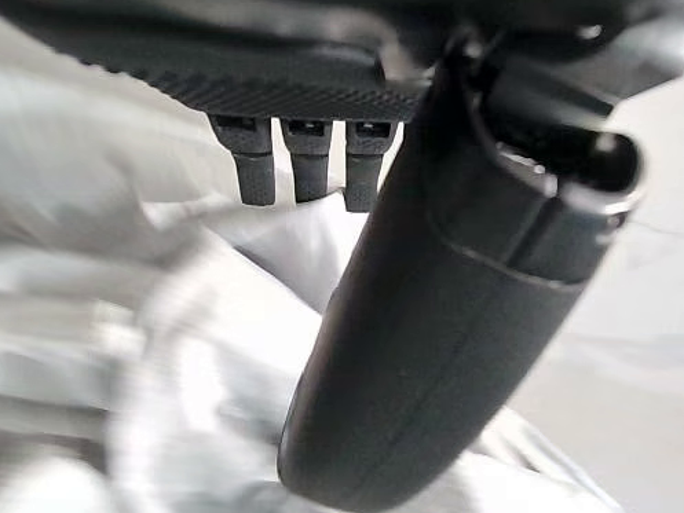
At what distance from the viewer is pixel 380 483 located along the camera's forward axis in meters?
0.104

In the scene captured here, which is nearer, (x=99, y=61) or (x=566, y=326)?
(x=99, y=61)

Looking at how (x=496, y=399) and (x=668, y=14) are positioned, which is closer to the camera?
(x=668, y=14)

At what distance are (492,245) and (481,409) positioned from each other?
0.040 metres

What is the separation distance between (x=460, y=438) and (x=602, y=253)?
0.051m

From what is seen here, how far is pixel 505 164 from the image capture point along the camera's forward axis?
0.055 metres

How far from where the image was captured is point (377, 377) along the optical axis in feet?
0.270

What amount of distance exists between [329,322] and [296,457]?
0.048 meters

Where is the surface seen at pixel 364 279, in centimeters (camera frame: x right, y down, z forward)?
(0.4, 0.4, 7.7)

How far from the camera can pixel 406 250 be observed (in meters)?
0.069

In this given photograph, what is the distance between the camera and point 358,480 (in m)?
0.104

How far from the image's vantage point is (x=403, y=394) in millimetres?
82

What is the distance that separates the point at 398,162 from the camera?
69 mm

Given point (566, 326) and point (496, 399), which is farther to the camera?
point (566, 326)

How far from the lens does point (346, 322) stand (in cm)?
8.4

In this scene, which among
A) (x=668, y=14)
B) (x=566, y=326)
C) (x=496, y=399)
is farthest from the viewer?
(x=566, y=326)

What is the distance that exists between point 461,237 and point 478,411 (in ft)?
0.138

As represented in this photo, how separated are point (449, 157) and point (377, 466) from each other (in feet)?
0.249

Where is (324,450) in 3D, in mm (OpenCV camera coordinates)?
(-4, 48, 103)

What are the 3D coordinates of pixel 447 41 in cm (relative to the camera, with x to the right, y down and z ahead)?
(1.4, -2.8, 5.4)

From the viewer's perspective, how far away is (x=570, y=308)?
69 millimetres

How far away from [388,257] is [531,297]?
24mm

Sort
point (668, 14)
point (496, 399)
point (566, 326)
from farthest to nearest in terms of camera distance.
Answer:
point (566, 326) > point (496, 399) > point (668, 14)
